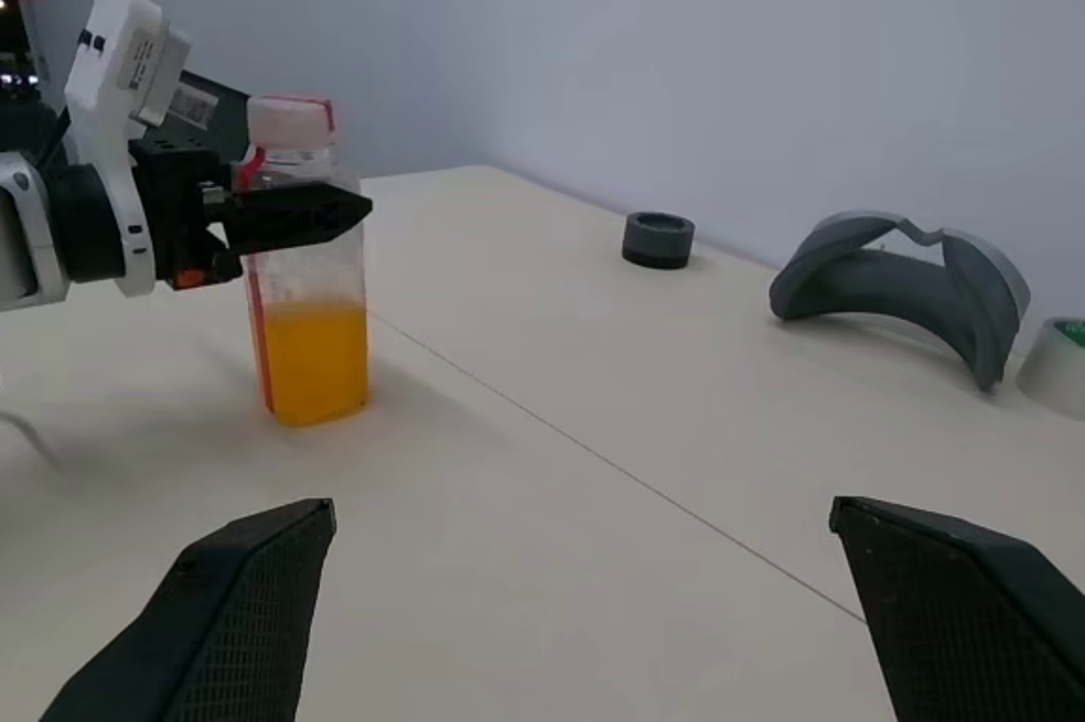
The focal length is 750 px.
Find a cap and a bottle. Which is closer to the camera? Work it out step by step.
Cap: at (283, 123), depth ≈ 31.2 cm
Bottle: at (303, 290), depth ≈ 36.4 cm
Comparison: 31.2 < 36.4
Closer to the camera: cap
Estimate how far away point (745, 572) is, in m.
0.336
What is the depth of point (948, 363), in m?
0.545
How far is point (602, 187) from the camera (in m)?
0.834
